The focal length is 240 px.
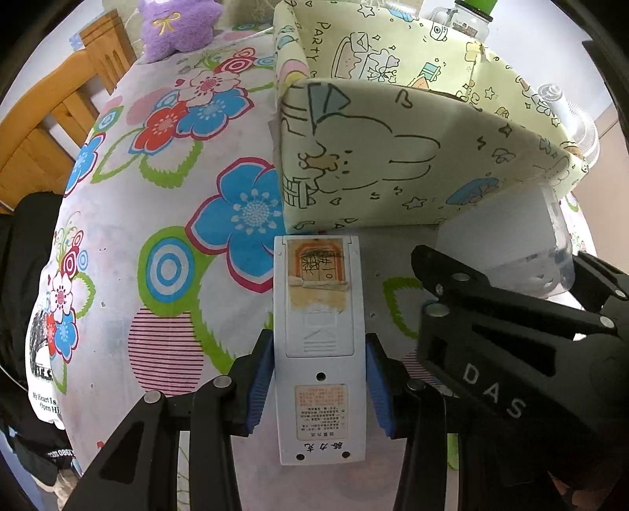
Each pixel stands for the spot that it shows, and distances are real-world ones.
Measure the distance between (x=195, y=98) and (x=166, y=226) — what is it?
147 millimetres

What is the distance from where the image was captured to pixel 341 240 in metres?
0.12

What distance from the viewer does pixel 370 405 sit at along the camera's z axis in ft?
0.40

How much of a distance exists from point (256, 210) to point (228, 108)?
0.384 feet

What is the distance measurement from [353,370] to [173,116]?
254 millimetres

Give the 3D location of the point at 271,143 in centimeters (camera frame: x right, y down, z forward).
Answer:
(-3.4, -9.7, 15.7)

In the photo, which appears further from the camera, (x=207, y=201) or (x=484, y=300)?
(x=207, y=201)

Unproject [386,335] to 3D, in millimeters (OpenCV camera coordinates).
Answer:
(40, 35, 131)

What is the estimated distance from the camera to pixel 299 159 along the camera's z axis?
77 millimetres

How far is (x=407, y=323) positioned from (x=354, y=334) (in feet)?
0.14

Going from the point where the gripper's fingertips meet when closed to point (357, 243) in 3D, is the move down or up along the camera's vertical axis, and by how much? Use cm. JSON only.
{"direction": "up", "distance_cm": 5.1}

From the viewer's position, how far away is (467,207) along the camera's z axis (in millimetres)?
119

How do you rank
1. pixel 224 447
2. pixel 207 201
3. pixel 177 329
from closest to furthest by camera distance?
pixel 224 447, pixel 177 329, pixel 207 201

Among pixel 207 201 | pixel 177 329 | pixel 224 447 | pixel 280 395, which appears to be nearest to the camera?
pixel 224 447

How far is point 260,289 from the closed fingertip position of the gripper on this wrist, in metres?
0.04

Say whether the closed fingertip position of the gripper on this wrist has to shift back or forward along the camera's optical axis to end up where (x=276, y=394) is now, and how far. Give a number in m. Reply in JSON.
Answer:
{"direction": "back", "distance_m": 0.029}

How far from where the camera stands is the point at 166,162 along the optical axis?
0.15 meters

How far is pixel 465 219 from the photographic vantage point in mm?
127

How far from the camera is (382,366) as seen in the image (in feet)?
0.29

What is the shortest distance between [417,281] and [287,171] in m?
0.10

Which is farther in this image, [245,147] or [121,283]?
[245,147]

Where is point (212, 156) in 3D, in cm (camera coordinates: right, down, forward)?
(-7.7, -8.7, 15.1)

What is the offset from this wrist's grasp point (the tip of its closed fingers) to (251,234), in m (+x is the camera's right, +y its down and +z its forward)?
(-0.039, -0.059, 0.008)

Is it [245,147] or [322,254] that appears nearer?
[322,254]

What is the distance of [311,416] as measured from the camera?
0.323ft

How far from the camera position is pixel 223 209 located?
14.1 cm

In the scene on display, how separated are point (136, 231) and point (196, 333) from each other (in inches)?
3.39
